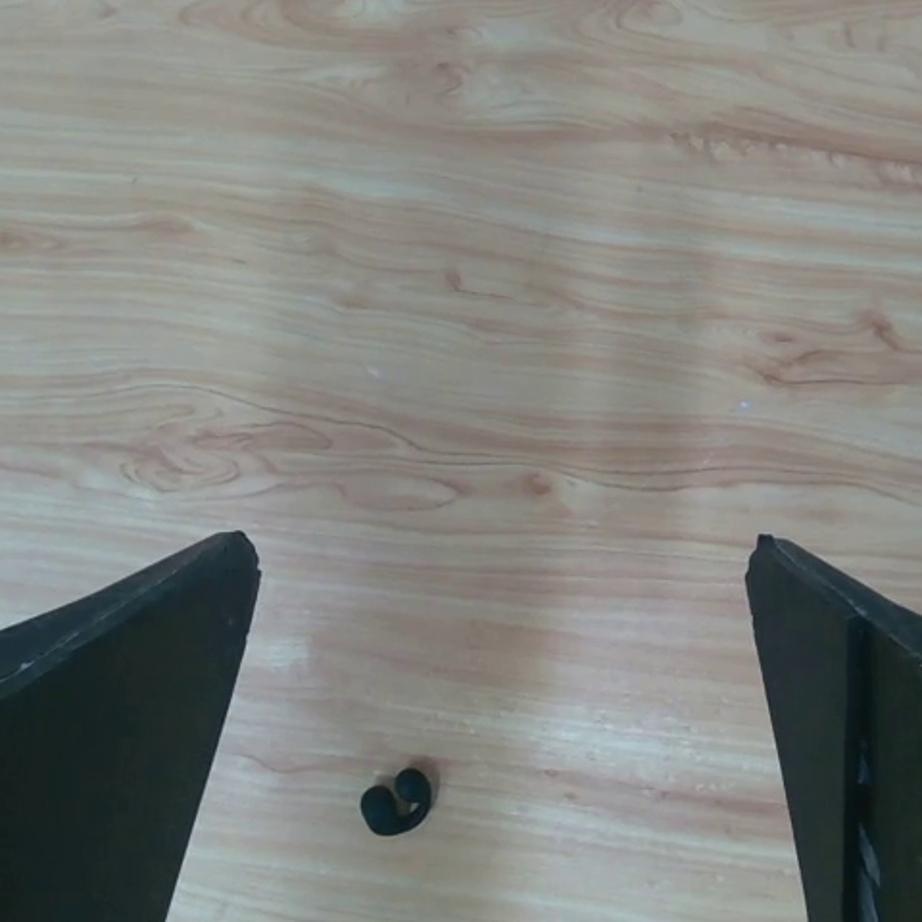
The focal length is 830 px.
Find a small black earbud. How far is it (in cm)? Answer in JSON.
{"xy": [387, 821], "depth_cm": 30.9}
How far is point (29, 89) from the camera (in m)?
0.315
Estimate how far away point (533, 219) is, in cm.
31.0
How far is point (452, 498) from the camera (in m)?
0.314
